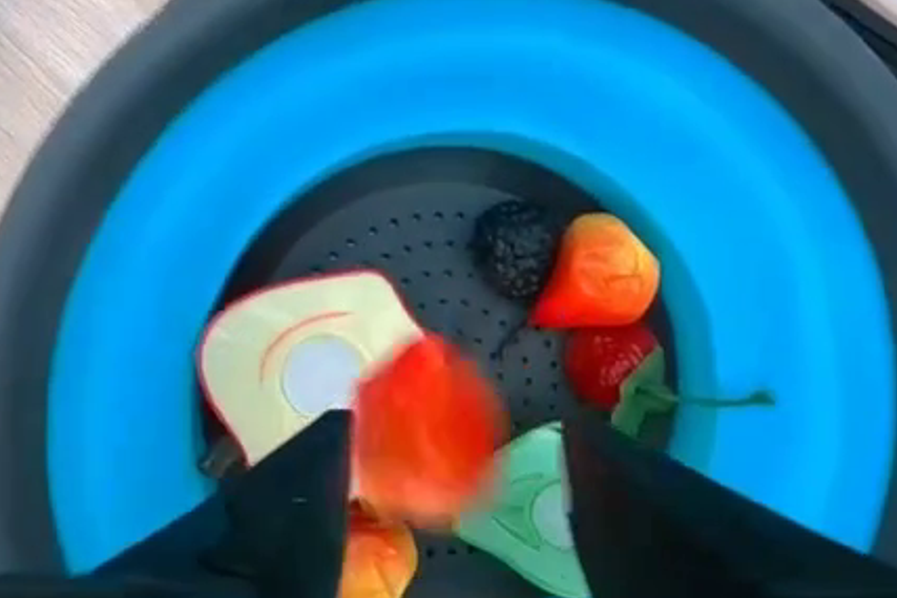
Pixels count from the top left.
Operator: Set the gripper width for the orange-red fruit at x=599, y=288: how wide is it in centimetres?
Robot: Somewhere near 2.7 cm.
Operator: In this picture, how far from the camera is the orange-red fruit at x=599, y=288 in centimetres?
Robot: Roughly 18.2 cm.
